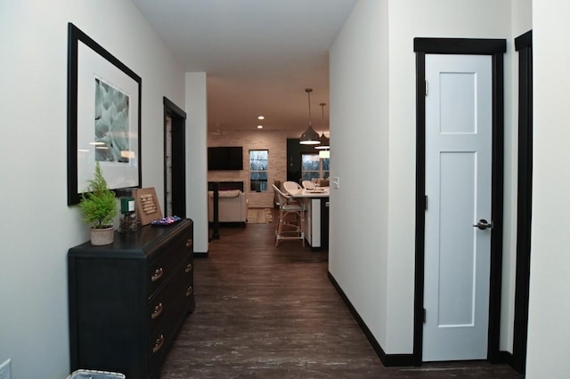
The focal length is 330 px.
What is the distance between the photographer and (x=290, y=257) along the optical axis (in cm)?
508

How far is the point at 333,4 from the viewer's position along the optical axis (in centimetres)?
282

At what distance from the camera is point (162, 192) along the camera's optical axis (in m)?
3.66

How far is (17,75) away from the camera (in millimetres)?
1417

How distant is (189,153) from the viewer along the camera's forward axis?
480cm

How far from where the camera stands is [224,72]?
15.6 feet

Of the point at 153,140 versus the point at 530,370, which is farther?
the point at 153,140

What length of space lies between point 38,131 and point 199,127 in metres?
3.31

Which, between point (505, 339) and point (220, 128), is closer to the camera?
point (505, 339)

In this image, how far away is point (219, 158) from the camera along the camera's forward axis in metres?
11.6

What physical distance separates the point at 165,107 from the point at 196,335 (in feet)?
8.03

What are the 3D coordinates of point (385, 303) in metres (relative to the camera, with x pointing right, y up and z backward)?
(0.66, -0.75, -2.19)

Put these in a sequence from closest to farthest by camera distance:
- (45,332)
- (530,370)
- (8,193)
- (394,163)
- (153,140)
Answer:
(530,370) → (8,193) → (45,332) → (394,163) → (153,140)

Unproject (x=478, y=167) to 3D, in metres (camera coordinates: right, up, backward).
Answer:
(1.28, 0.14, -2.20)

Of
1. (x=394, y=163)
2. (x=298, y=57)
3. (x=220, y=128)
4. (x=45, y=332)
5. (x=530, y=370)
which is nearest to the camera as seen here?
(x=530, y=370)

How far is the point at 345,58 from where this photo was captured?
320 cm

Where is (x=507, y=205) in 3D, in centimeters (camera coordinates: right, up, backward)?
(148, -11, -221)

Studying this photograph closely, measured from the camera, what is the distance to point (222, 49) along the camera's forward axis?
386 cm

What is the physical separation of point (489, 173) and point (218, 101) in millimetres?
5433

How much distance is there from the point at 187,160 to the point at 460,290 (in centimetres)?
380

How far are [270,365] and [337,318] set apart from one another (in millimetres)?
909

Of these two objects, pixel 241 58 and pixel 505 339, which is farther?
pixel 241 58

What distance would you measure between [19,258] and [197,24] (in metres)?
2.59
